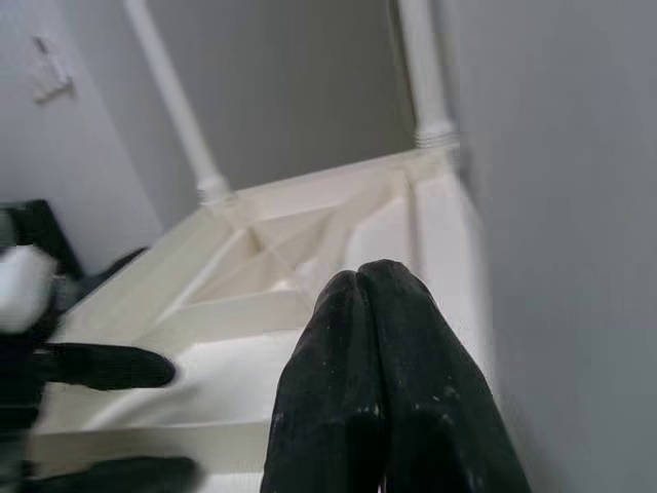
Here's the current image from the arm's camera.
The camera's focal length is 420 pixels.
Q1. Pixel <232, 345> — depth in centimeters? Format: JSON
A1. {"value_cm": 30}

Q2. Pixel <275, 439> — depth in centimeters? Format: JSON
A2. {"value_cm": 6}

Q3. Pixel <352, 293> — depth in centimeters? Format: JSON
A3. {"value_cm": 8}

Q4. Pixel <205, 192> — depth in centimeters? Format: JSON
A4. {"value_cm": 54}

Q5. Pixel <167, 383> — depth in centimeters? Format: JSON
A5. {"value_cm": 24}

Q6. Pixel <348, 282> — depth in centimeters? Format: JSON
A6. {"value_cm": 8}

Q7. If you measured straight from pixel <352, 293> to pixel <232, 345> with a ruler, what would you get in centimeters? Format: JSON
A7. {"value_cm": 24}

